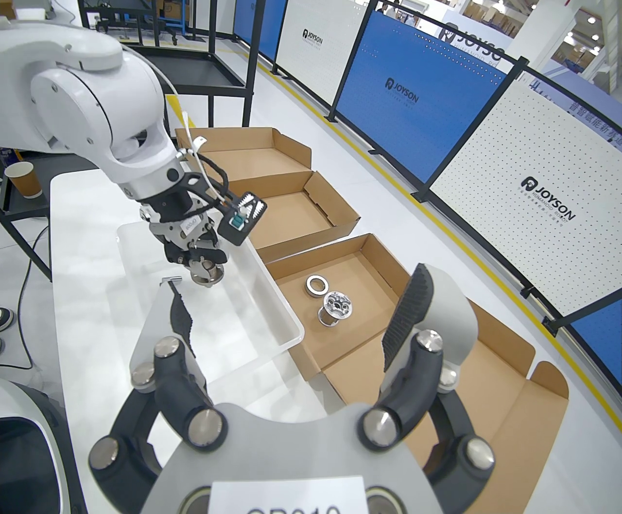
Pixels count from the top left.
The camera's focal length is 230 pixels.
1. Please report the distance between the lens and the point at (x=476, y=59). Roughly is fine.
136 centimetres
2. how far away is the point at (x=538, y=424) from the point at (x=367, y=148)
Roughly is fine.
223 centimetres
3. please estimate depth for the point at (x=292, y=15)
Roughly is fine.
230 centimetres
